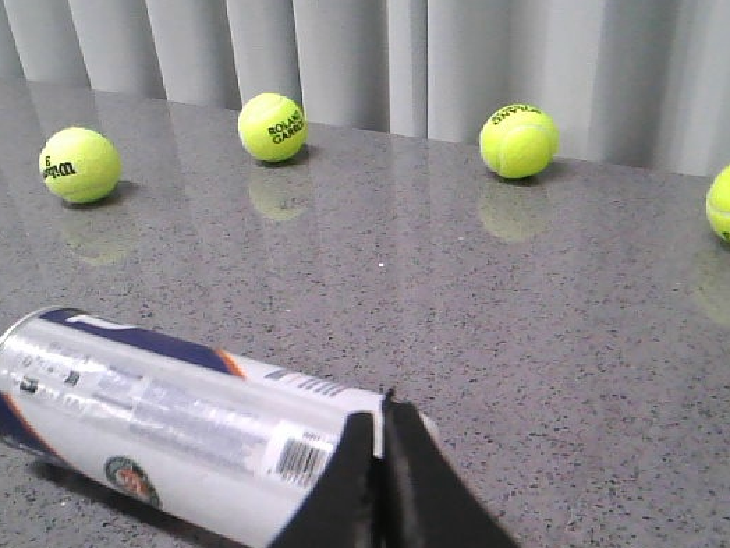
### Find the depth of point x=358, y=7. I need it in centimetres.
Approx. 73.7 centimetres

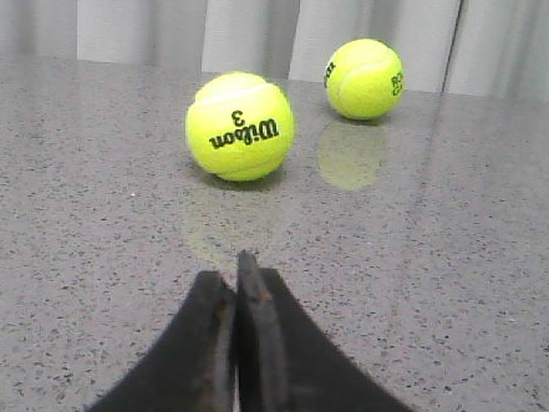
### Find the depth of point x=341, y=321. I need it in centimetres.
Approx. 28.0 centimetres

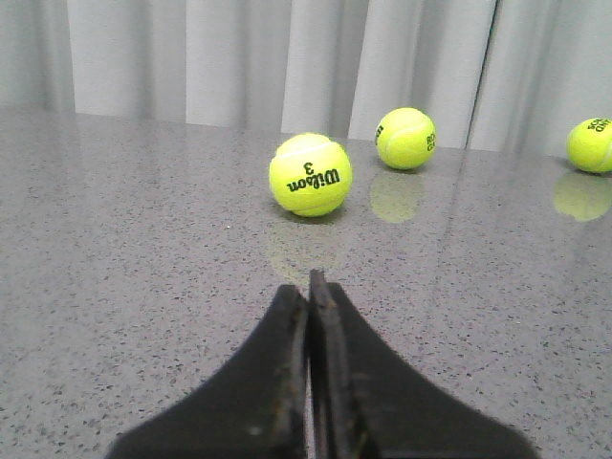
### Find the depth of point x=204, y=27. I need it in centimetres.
Approx. 63.0 centimetres

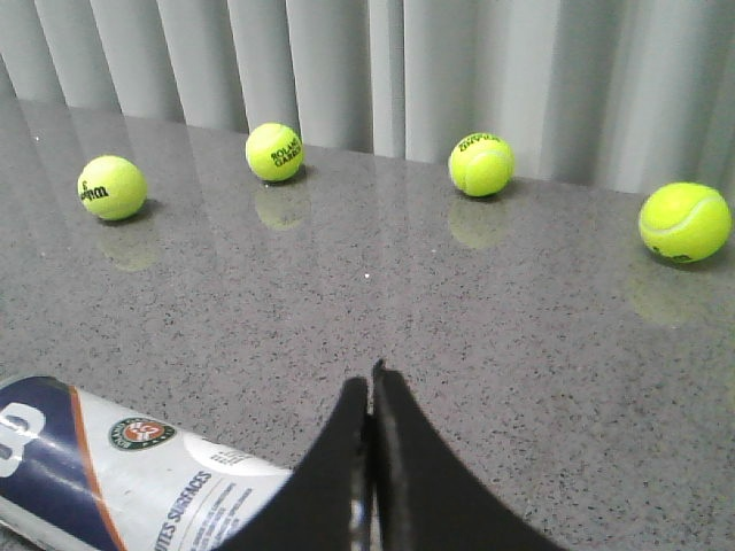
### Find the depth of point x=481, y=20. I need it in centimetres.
Approx. 63.5 centimetres

